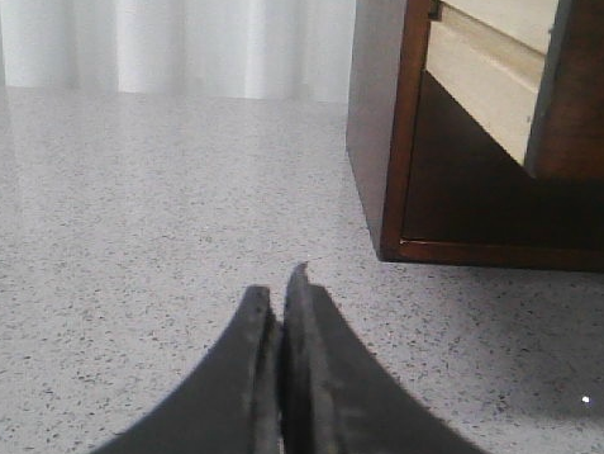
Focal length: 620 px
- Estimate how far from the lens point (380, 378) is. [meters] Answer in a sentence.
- From the viewpoint of this photo, point (380, 378) is 0.086 m away.
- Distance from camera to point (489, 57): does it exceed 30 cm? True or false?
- False
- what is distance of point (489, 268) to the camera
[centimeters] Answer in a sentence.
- From where the picture was taken, point (489, 268) is about 37.5 cm away.
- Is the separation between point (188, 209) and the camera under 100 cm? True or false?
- True
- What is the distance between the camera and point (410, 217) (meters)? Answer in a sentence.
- From the lens, point (410, 217) is about 0.365 m away.
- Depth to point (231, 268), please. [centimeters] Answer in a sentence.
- From where the picture was taken, point (231, 268) is about 35.9 cm away.
